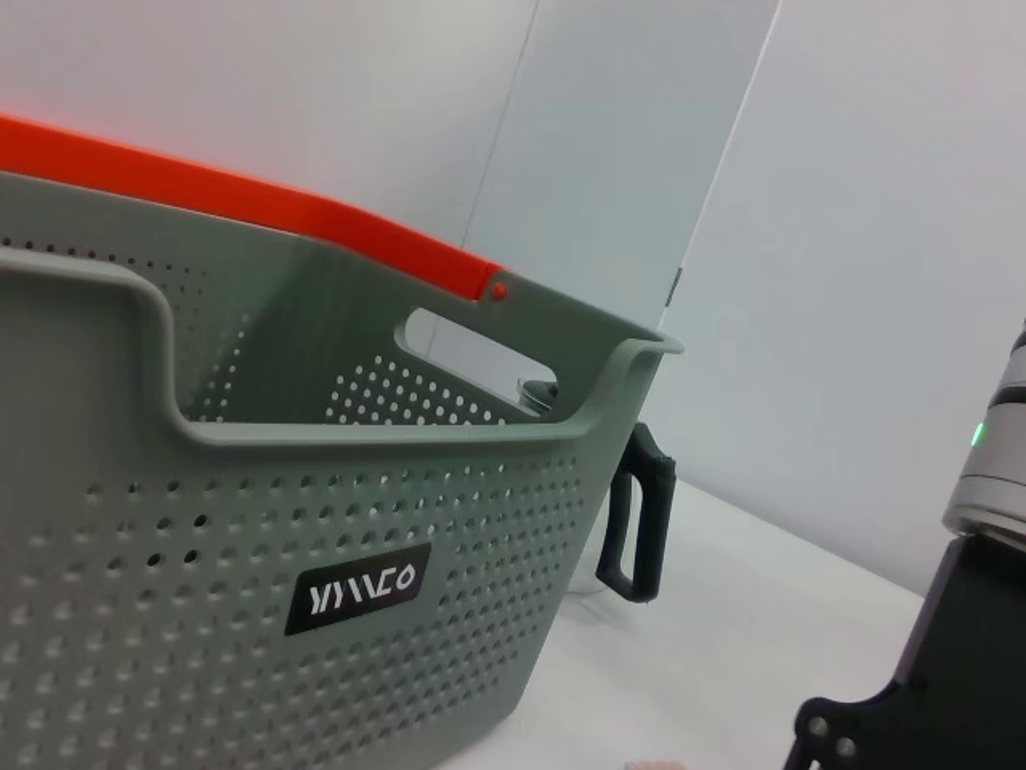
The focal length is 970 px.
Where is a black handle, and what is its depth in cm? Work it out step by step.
Pixel: (643, 461)
Edges: (625, 597), (651, 437)
Size in the image = √((651 - 625)² + (597 - 437)²) = 162 px
True size ≈ 10.1 cm
Depth = focal length · true size / size in the image = 970 · 10.1 / 162 = 60.5 cm
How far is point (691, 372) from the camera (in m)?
1.03
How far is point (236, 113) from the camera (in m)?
0.51
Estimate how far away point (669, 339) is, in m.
0.42
